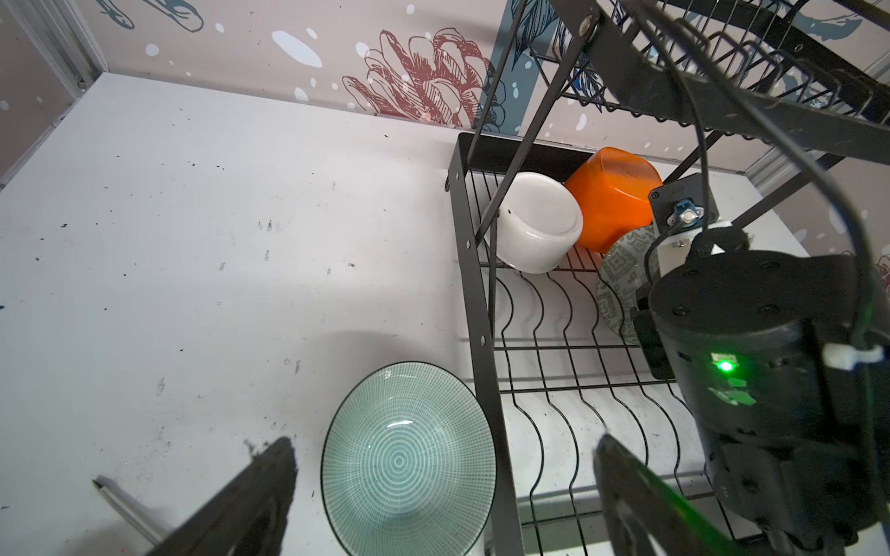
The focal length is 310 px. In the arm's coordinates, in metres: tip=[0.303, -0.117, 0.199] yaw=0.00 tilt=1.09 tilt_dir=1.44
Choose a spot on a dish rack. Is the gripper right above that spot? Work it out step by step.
Dish rack: pixel (563, 383)
Where the gripper would land: (389, 482)
Offset right in the image ≈ 0.174 m
Offset up in the image ≈ 0.081 m
Image right, in the arm's axes = (cos(yaw), sin(yaw)) = (cos(0.00), sin(0.00)) = (1.000, 0.000)
Image up, in the arm's axes = (-sin(yaw), cos(yaw)) = (0.000, 1.000)
Move = offset right · image right + offset up · image up = 0.174 · (1.000, 0.000) + 0.081 · (0.000, 1.000) = (0.174, 0.081) m
Target = tip + move = (0.303, -0.117) + (0.174, 0.081) = (0.477, -0.036) m
Length of the move = √(0.174² + 0.081²) = 0.192 m
Lined up (within 0.02 m)? 0.192 ≥ 0.02, so no
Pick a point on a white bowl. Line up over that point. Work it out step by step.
White bowl: pixel (539, 218)
Where the gripper would land: (389, 482)
Offset right in the image ≈ 0.134 m
Offset up in the image ≈ 0.217 m
Image right, in the arm's axes = (cos(yaw), sin(yaw)) = (cos(0.00), sin(0.00)) = (1.000, 0.000)
Image up, in the arm's axes = (-sin(yaw), cos(yaw)) = (0.000, 1.000)
Move = offset right · image right + offset up · image up = 0.134 · (1.000, 0.000) + 0.217 · (0.000, 1.000) = (0.134, 0.217) m
Target = tip + move = (0.303, -0.117) + (0.134, 0.217) = (0.437, 0.100) m
Length of the move = √(0.134² + 0.217²) = 0.255 m
Lined up to begin with (within 0.02 m)? 0.255 ≥ 0.02, so no
